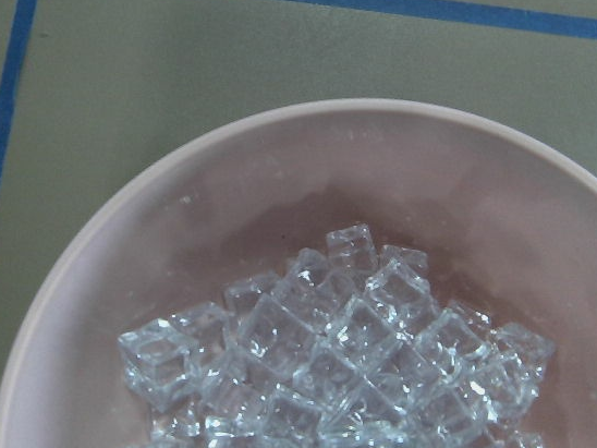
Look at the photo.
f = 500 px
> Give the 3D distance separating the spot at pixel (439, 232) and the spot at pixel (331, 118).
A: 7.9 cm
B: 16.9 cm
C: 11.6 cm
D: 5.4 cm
A
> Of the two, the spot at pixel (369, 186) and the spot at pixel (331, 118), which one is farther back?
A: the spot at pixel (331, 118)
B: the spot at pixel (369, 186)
B
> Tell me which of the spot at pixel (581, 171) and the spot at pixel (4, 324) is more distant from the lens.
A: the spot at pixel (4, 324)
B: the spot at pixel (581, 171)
A
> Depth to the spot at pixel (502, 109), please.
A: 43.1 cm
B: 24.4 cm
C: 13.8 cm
B
